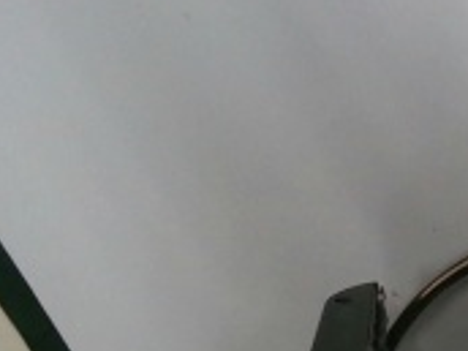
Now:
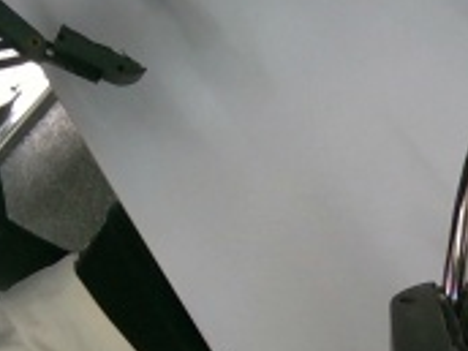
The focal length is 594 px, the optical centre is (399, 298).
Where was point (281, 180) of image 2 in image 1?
out of view
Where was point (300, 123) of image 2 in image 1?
out of view
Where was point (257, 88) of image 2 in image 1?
out of view
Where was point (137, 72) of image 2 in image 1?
out of view
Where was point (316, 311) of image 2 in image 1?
[229, 112]
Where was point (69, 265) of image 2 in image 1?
out of view
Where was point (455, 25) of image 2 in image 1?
out of view
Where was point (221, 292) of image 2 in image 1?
out of view
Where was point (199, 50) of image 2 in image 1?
out of view
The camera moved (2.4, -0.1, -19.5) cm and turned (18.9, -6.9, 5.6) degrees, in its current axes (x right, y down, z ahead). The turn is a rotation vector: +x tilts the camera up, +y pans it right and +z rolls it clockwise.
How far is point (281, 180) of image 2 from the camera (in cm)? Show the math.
In image 1: out of view, so can't triangulate
Depth by eye ≈ 32.9 cm
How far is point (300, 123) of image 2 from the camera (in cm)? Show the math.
In image 1: out of view, so can't triangulate
Depth by eye ≈ 32.6 cm
